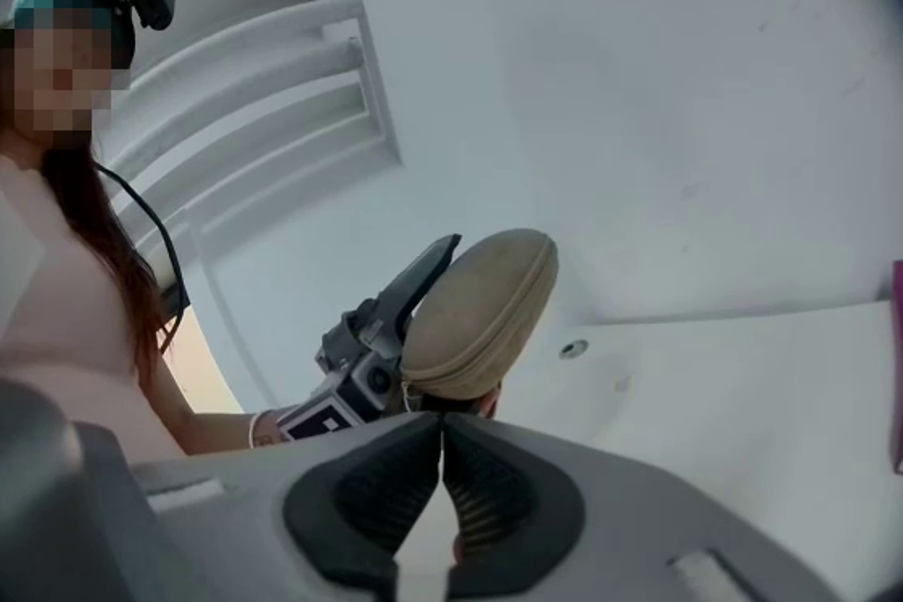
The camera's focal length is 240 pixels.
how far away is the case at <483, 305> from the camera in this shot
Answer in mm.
Maybe 131 mm.
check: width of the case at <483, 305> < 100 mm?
Yep
